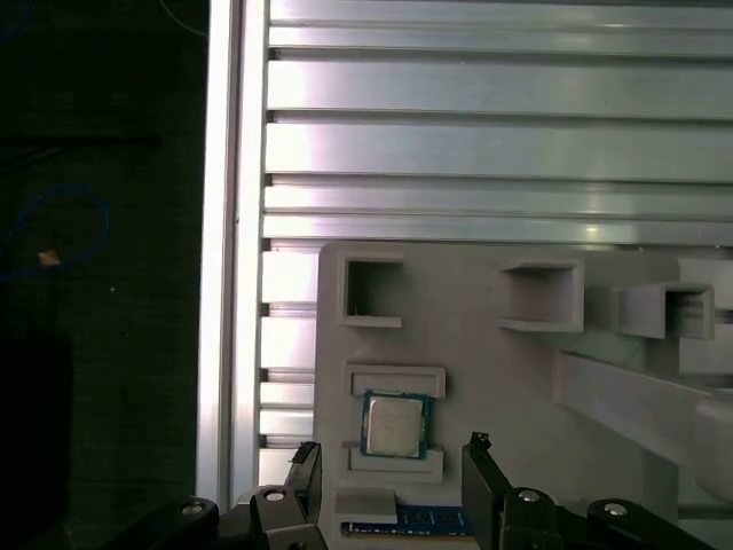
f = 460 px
Q: Tell me how far into the scene the cpu at pixel [395, 425] sits, measured from the camera.
A: 25.4 cm
B: 36.5 cm
A: A
Q: Nearer to camera: point [174, 464], or the memory stick at pixel [407, 526]?
A: point [174, 464]
B: the memory stick at pixel [407, 526]
A: B
Q: Camera distance of point [75, 533]?
A: 233.9 cm
B: 112.0 cm
A: B
Q: What distance separates the grey holder block at pixel [482, 367] from the camera?
A: 76.6 cm
B: 45.5 cm
C: 129.1 cm
D: 27.0 cm
A: D
Q: Identify the one closer to the camera: point [376, 224] or point [92, 419].
A: point [376, 224]
B: point [92, 419]
A: A
